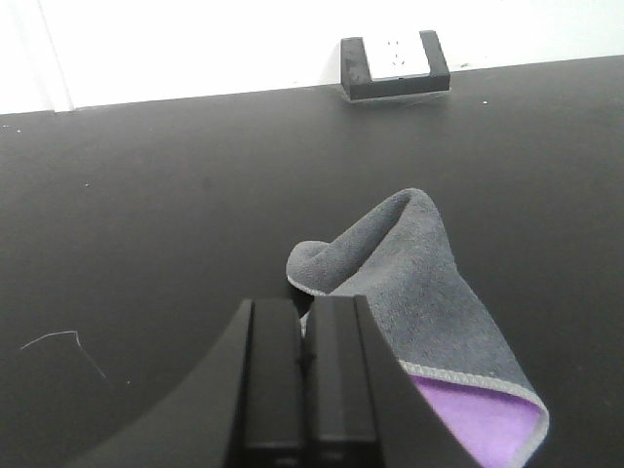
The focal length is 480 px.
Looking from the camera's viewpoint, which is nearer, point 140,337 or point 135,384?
point 135,384

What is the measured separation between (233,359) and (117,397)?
0.760 ft

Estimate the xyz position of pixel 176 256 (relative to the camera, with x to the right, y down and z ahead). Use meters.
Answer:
(-0.103, 0.036, 0.398)

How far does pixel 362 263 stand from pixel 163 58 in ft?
1.832

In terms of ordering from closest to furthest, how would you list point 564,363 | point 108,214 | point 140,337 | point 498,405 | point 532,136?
point 498,405, point 564,363, point 140,337, point 108,214, point 532,136

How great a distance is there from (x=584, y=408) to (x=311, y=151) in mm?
378

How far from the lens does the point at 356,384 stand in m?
0.083

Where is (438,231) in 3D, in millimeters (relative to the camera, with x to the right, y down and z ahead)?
(83, 11, 290)

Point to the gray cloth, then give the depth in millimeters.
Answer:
(420, 282), 271 millimeters

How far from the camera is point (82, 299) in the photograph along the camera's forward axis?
14.15 inches

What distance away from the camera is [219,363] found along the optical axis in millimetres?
87

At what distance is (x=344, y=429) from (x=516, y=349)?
26.0 centimetres

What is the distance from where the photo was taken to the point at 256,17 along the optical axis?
0.716 metres

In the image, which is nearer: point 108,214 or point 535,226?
point 535,226

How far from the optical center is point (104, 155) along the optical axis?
59.1cm

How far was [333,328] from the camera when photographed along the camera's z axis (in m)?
0.098

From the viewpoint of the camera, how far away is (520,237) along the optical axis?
0.392 m

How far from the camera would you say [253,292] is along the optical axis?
1.164ft
